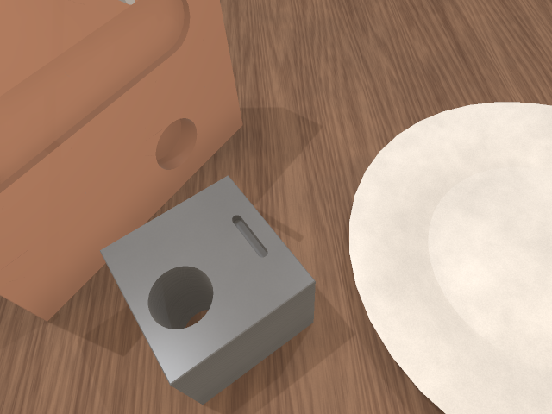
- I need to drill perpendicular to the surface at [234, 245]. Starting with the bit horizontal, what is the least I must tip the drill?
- 90°
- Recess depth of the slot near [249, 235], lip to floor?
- 5 millimeters
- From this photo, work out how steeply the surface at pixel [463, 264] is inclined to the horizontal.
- 0°
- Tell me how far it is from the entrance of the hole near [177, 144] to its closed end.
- 16 millimeters
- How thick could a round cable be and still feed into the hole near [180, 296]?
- 33 millimeters
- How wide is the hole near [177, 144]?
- 41 millimeters
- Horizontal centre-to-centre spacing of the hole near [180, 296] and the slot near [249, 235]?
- 47 millimeters
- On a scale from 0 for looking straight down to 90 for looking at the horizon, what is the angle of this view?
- 33°
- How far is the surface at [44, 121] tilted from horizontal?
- 90°
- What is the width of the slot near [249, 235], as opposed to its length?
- 6 millimeters
